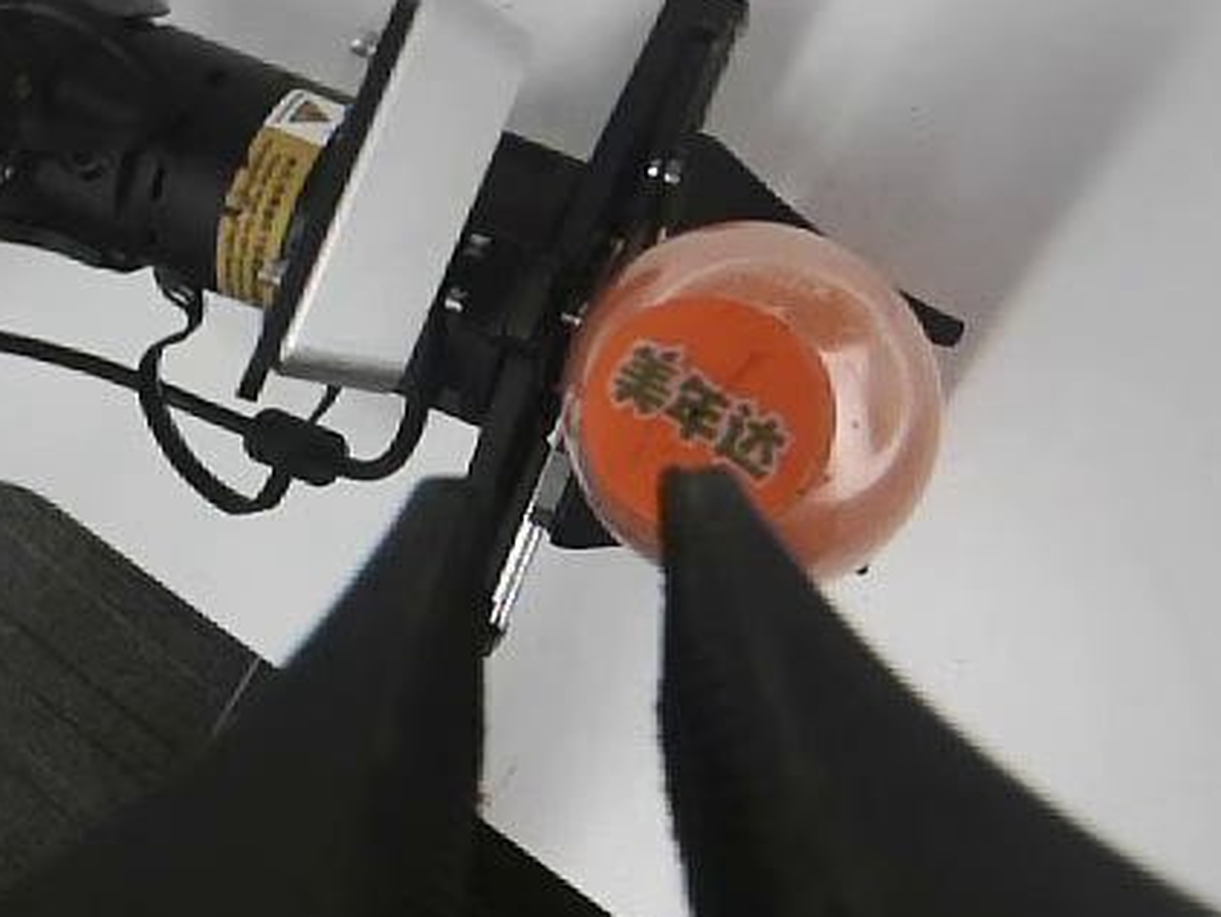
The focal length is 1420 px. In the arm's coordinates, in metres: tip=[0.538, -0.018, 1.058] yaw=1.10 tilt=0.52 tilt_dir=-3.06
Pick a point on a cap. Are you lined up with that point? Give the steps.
Cap: at (716, 403)
Spot straight below the gripper: (689, 498)
Gap right in the picture ≈ 0.003 m
Gap up in the picture ≈ 0.012 m
Picture right, in the arm's axes = (cos(yaw), sin(yaw)) = (cos(1.10), sin(1.10)) = (0.454, 0.891)
Picture up, in the arm's axes = (-sin(yaw), cos(yaw)) = (-0.891, 0.454)
Move = gap right · picture right + gap up · picture up = 0.003 · (0.454, 0.891) + 0.012 · (-0.891, 0.454) = (-0.009, 0.008) m
Target = tip + move = (0.538, -0.018) + (-0.009, 0.008) = (0.529, -0.010) m
Distance to move = √((-0.009)² + 0.008²) = 0.012 m
Lined up (within 0.02 m)? 0.012 < 0.02, so yes
